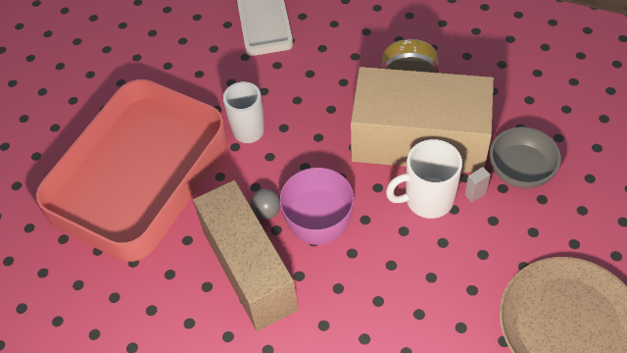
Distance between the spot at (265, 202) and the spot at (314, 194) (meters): 0.084
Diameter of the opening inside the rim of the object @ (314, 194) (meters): 0.098
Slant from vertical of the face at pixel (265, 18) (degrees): 90
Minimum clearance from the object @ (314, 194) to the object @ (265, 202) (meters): 0.004
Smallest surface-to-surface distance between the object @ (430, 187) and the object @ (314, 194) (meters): 0.045
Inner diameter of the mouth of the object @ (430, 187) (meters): 0.066
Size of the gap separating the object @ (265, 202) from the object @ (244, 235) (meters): 0.010
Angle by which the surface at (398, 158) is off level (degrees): 90
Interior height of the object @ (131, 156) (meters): 0.043
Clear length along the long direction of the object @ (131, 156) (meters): 0.251
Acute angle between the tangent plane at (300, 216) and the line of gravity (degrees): 90
